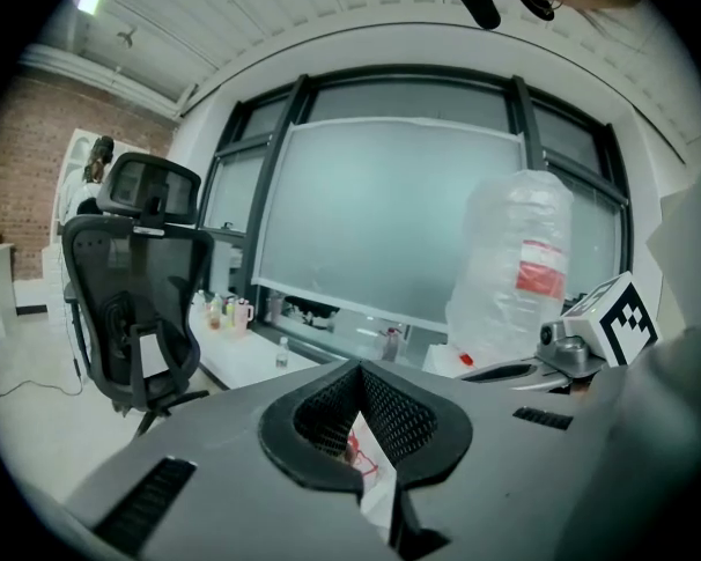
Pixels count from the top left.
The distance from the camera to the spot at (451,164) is 758 mm.
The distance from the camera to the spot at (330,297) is 1042 mm.
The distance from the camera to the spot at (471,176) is 730 mm.
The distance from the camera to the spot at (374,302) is 959 mm.
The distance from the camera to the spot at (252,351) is 980 mm.
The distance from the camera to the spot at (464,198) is 756 mm.
